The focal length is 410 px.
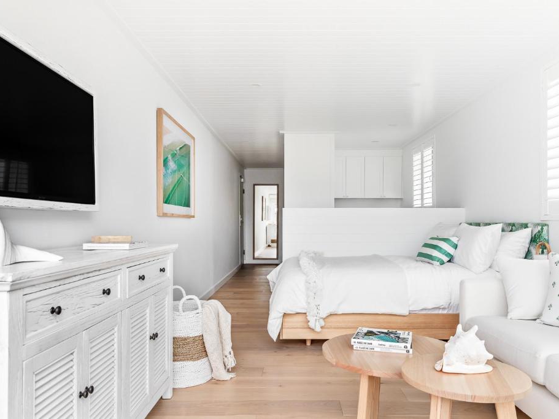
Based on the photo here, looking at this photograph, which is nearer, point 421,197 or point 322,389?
point 322,389

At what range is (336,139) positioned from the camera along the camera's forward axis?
21.1ft

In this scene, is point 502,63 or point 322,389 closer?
point 322,389

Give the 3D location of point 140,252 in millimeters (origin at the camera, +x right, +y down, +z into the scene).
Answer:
(-636, 197, 1856)

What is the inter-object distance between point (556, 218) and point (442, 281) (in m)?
0.96

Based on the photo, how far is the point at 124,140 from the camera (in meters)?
2.73

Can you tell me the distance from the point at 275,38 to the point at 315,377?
93.2 inches

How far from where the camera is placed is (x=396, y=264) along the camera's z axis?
3658 millimetres

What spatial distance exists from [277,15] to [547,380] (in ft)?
8.01

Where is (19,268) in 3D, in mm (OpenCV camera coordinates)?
(-714, 162, 1109)

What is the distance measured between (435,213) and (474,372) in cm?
357

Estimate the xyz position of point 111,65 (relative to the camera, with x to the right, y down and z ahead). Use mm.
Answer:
(-1068, -919, 2580)

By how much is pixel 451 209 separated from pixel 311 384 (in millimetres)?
3076

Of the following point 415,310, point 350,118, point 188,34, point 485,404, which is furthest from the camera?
point 350,118

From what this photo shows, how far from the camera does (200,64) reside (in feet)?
11.0

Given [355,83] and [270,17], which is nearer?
[270,17]

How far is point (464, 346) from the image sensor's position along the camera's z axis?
1.56 metres

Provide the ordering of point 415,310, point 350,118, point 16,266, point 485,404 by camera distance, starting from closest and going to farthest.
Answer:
point 16,266
point 485,404
point 415,310
point 350,118

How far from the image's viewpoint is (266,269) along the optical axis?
872 centimetres

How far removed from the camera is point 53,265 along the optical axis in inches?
46.7

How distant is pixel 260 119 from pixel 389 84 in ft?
5.96

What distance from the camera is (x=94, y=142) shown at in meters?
2.05

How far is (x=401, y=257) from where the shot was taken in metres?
4.33
